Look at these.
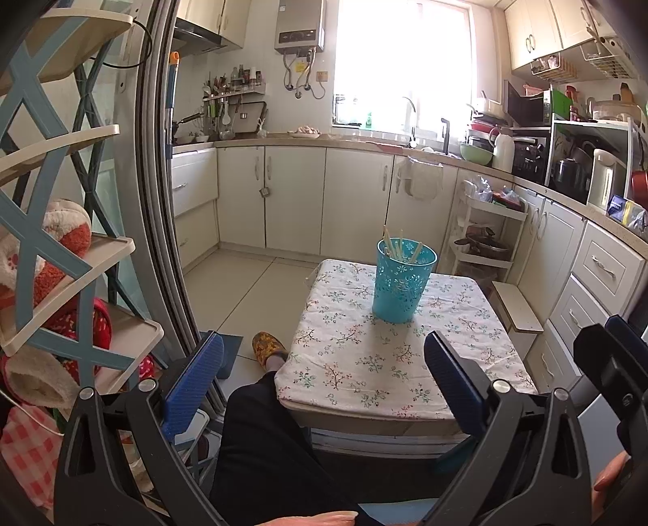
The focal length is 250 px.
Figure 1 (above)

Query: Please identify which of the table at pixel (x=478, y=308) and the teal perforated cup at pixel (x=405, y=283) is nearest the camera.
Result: The teal perforated cup
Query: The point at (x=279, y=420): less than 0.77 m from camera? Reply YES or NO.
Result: YES
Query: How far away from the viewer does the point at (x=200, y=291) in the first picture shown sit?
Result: 1.307 m
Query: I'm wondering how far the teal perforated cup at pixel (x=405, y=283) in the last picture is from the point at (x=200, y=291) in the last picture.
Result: 1.199 m
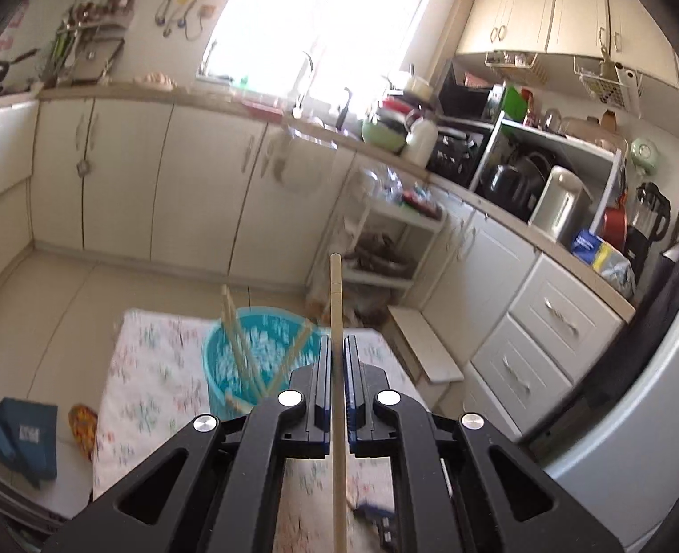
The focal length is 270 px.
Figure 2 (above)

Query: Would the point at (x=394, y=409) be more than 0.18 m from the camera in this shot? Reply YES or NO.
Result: NO
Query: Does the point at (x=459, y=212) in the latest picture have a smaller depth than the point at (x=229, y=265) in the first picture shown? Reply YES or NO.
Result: YES
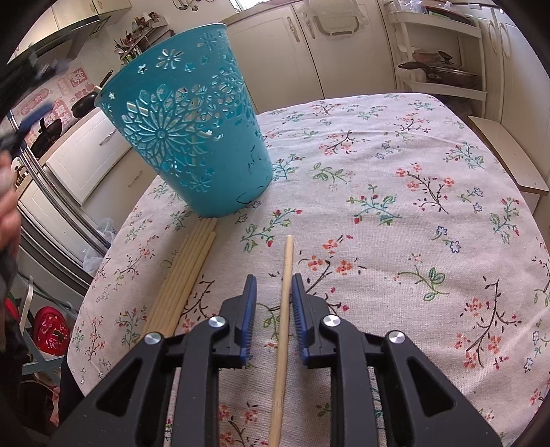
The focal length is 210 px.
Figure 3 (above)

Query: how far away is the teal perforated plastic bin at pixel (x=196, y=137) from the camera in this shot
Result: 0.139 m
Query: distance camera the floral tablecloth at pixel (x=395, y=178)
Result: 0.160 m
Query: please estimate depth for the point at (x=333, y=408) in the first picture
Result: 0.352 m
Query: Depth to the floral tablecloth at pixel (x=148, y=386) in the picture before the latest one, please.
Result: 0.281 m
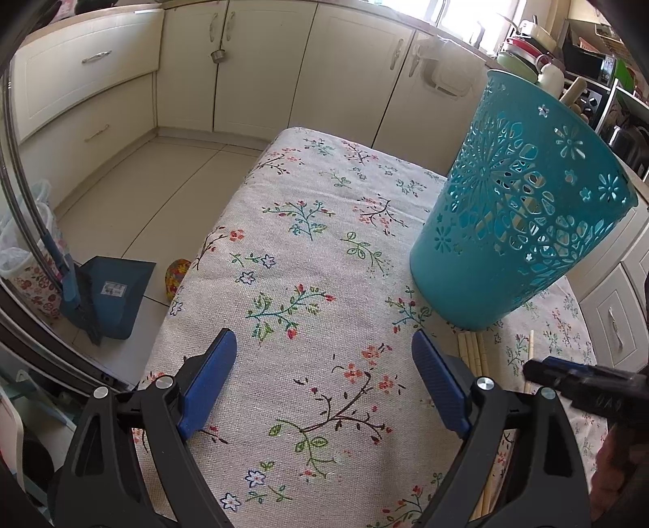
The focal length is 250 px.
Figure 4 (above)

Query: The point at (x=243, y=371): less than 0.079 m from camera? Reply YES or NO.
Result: NO
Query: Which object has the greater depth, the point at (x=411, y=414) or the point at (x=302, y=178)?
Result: The point at (x=302, y=178)
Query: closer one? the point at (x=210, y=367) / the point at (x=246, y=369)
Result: The point at (x=210, y=367)
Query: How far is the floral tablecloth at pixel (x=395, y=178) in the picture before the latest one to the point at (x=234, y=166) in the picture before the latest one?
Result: 0.141 m
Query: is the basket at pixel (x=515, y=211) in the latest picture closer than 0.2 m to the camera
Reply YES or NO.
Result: YES
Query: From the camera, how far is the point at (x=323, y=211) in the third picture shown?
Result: 0.167 m
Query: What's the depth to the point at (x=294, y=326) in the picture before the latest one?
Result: 0.118 m
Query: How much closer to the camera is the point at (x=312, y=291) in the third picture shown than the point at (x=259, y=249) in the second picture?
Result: 1.004 m
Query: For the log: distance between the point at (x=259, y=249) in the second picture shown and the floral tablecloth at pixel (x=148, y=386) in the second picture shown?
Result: 0.895 m
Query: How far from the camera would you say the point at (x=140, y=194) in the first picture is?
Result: 0.361 m
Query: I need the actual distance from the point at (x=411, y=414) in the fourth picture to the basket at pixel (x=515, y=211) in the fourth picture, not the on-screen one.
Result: 0.124 m
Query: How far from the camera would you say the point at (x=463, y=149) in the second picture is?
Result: 1.206 m
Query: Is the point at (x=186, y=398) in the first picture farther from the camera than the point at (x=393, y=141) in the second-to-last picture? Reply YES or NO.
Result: NO
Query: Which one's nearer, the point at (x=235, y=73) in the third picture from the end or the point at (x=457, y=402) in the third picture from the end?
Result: The point at (x=457, y=402) in the third picture from the end
